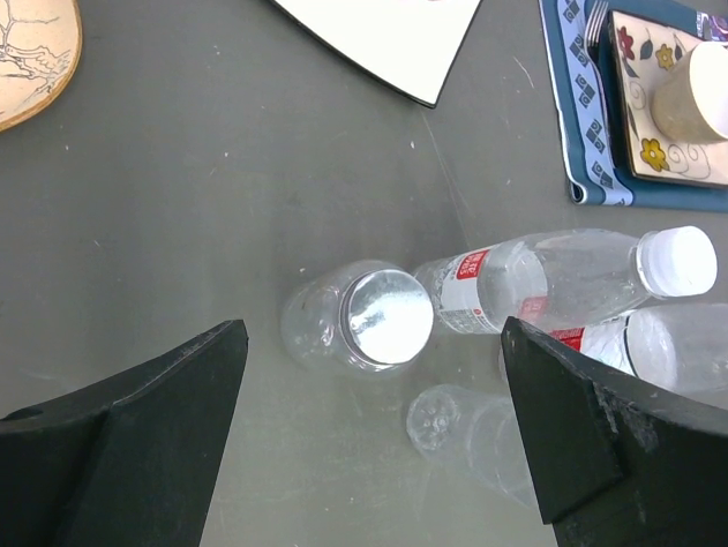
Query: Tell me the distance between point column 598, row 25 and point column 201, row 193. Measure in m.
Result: Estimated: 0.511 metres.
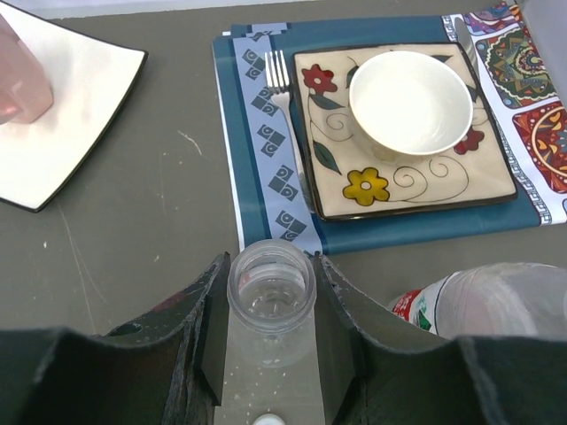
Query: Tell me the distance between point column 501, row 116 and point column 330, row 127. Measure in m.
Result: Estimated: 0.213 metres.
